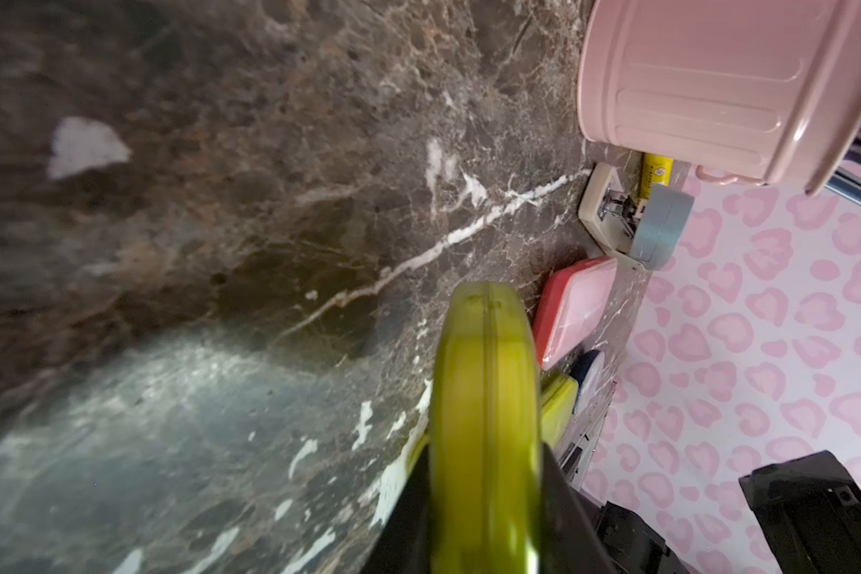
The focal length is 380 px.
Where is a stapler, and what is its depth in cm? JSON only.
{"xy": [640, 241], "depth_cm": 25.8}
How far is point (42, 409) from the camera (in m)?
0.068
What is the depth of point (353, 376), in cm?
13.2
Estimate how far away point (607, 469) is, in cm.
88.2
